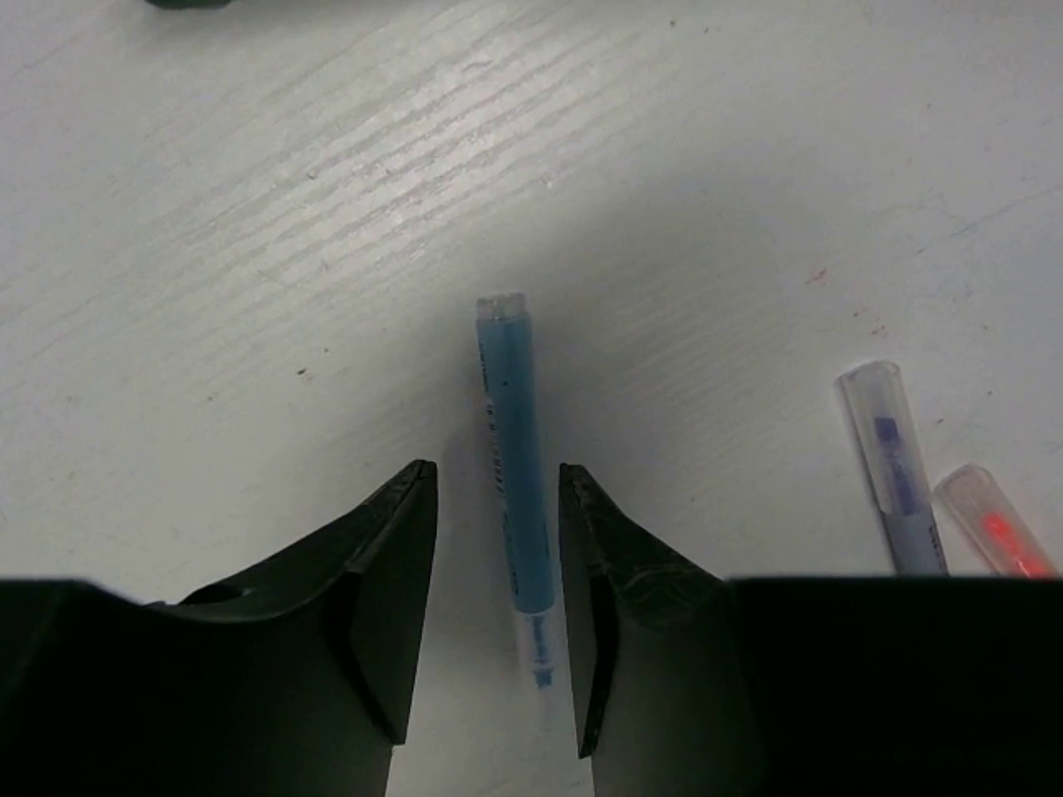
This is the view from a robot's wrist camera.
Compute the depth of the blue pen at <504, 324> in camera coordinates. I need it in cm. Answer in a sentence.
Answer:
In this image, the depth of the blue pen at <504, 324> is roughly 15.3 centimetres.
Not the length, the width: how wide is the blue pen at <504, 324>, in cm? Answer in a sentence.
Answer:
The estimated width of the blue pen at <504, 324> is 1.1 centimetres.
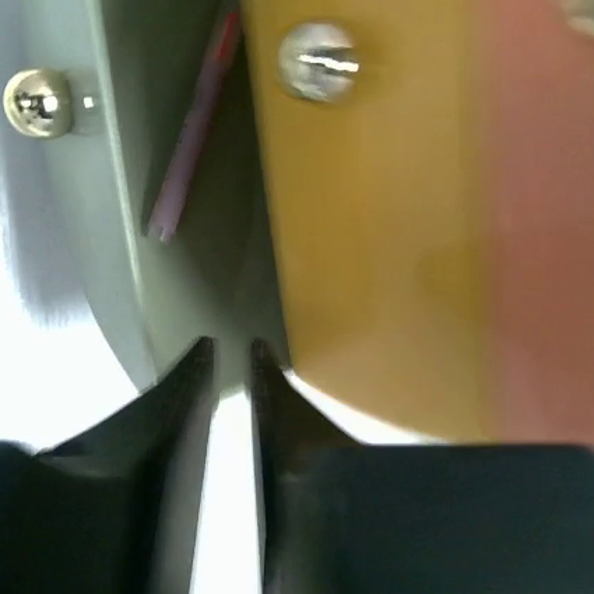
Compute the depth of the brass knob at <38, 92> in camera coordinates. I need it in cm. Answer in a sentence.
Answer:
In this image, the depth of the brass knob at <38, 92> is roughly 17.3 centimetres.
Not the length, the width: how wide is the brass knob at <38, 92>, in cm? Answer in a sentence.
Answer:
The estimated width of the brass knob at <38, 92> is 2.1 centimetres.
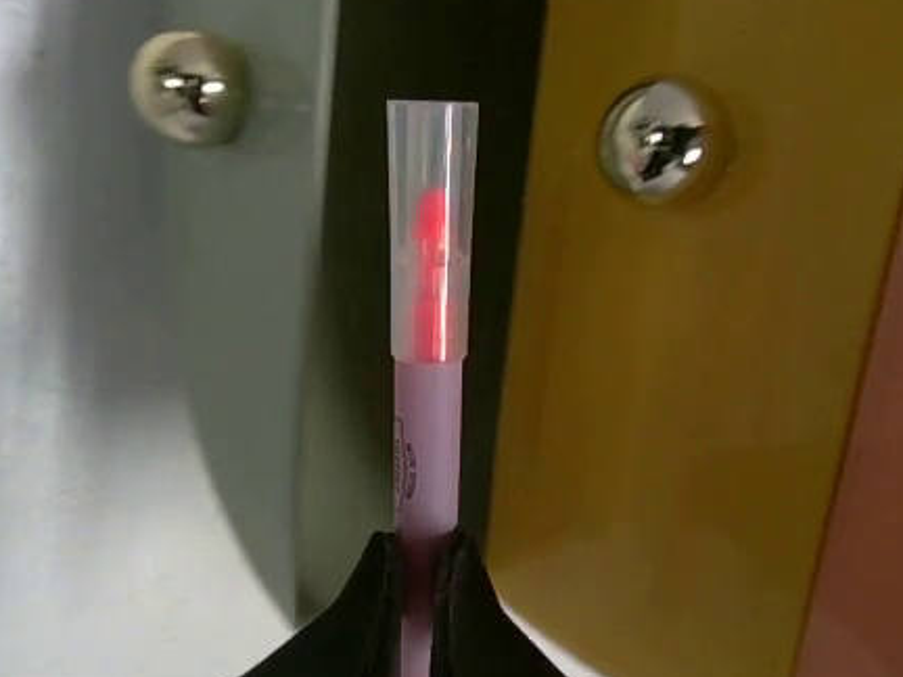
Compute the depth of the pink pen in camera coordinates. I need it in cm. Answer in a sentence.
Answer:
In this image, the depth of the pink pen is roughly 11.2 centimetres.
